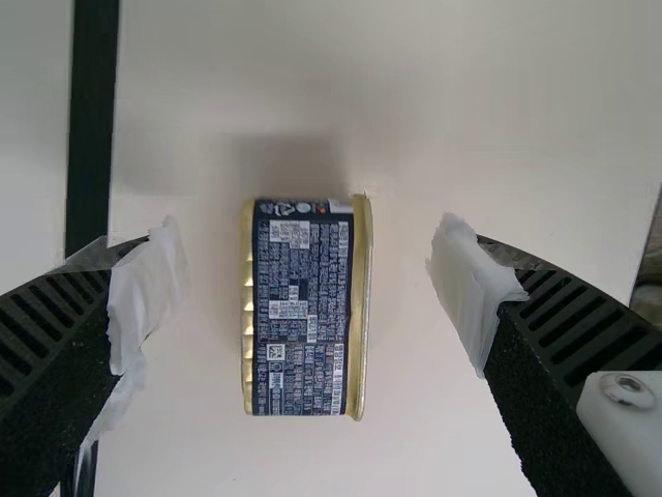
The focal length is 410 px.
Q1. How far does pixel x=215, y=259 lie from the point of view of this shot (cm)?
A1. 20.2 centimetres

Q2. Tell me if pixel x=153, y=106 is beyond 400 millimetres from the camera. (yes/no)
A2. no

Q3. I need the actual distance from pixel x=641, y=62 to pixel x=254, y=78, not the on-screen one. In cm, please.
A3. 21.2 centimetres

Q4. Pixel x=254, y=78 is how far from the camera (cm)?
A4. 19.0 centimetres

